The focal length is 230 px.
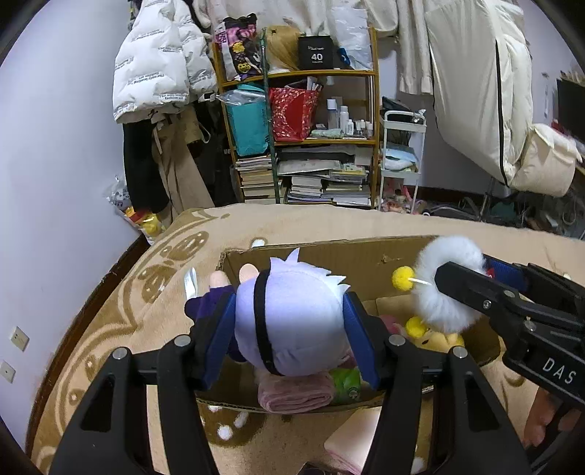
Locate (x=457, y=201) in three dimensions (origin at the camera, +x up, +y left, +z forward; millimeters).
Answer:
(246, -1120, 1177)

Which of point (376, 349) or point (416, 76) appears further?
point (416, 76)

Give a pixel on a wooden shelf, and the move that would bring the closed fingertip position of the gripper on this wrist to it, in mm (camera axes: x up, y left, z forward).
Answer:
(329,142), offset (458, -177, 794)

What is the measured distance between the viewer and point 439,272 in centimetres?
10.6

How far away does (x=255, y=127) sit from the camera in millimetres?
874

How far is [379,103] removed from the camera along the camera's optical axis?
0.761m

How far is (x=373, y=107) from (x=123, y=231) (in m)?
1.386

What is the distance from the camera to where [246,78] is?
77.8 cm

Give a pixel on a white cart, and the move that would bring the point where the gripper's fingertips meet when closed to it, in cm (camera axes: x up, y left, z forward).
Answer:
(402,161), offset (38.4, -51.3, 75.5)

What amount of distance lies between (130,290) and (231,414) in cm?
30.1

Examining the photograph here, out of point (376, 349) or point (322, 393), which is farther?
point (322, 393)

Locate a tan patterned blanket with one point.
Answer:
[154,292]

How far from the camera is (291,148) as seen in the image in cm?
101.2

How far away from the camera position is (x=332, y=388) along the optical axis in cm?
11.4

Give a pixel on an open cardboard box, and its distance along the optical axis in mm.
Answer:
(366, 256), 223 mm

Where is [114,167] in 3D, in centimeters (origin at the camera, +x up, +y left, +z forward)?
(35.8, 87.5, 83.9)

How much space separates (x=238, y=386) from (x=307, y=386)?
13.3cm

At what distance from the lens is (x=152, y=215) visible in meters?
0.955

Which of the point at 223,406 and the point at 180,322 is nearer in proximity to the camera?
the point at 223,406

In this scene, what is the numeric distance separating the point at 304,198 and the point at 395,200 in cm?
49.6

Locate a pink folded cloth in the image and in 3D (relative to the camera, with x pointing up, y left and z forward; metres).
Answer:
[293, 395], at (-0.089, -0.002, 0.105)

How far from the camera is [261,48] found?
2.292 feet
